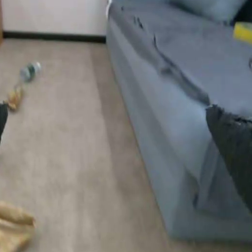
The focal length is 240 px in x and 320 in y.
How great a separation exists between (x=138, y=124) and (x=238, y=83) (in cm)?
39.9

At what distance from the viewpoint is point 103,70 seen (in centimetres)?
149.2

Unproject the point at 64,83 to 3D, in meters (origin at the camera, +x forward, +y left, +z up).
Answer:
(1.277, 0.342, 0.180)

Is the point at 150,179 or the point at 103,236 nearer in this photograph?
the point at 103,236

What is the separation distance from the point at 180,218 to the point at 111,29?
99.6cm

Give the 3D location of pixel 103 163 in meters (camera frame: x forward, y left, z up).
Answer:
(0.851, 0.083, -0.100)

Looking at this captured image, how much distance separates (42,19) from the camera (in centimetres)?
173.9

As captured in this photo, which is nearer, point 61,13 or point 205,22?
point 205,22

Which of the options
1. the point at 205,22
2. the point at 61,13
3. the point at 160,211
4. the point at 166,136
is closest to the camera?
the point at 166,136

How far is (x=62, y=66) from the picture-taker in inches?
56.94

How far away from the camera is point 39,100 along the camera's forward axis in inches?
43.34

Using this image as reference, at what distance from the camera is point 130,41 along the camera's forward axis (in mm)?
987

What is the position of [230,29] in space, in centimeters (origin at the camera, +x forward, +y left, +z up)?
(108.8, -44.2, 31.3)

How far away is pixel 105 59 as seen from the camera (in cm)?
164.7

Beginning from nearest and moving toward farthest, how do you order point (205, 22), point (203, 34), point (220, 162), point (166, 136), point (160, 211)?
point (220, 162)
point (166, 136)
point (160, 211)
point (203, 34)
point (205, 22)

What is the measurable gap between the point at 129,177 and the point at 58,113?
0.421 meters

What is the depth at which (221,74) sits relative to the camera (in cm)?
64.2

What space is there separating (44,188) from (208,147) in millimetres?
481

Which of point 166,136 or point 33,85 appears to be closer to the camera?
point 166,136

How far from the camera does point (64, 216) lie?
25.83 inches

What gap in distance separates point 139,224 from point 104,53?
122.4 centimetres

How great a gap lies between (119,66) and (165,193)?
698mm

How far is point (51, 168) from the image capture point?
2.559 feet
